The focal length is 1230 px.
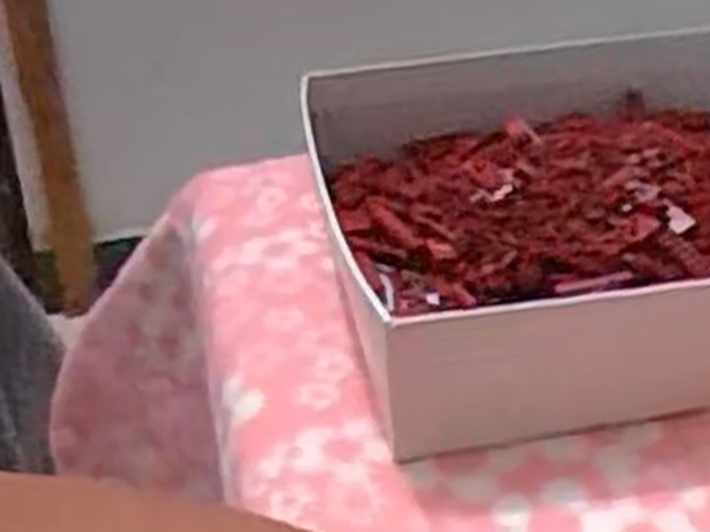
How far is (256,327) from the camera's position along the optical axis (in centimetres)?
51.0

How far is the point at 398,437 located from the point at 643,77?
28.7 cm

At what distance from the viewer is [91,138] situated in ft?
3.302

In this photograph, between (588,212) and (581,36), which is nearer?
(588,212)

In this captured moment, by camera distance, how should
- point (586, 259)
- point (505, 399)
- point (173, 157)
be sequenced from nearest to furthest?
1. point (505, 399)
2. point (586, 259)
3. point (173, 157)

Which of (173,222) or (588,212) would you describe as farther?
(173,222)

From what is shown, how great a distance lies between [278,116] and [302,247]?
0.286 metres

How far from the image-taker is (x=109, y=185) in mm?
1061

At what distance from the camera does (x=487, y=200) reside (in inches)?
20.87

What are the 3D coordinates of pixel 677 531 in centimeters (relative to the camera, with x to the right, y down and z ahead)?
(10.4, 8.6, 39.5)

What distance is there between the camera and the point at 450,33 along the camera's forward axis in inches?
24.89

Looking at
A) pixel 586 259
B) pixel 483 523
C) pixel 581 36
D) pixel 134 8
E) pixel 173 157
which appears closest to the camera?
pixel 483 523

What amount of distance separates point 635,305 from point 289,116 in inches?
17.62

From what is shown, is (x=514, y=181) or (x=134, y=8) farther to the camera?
(x=134, y=8)

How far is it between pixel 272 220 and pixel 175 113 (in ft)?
1.040

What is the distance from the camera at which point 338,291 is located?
532 millimetres

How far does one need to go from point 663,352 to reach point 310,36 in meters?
0.332

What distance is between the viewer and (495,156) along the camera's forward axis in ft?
1.838

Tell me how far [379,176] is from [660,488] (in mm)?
227

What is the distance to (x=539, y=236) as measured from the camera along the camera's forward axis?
1.672ft

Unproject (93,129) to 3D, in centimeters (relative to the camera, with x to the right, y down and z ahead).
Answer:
(-20.7, -11.0, 99.2)

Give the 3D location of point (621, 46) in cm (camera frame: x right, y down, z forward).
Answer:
(13.7, -11.4, 61.9)

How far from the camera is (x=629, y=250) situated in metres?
0.499
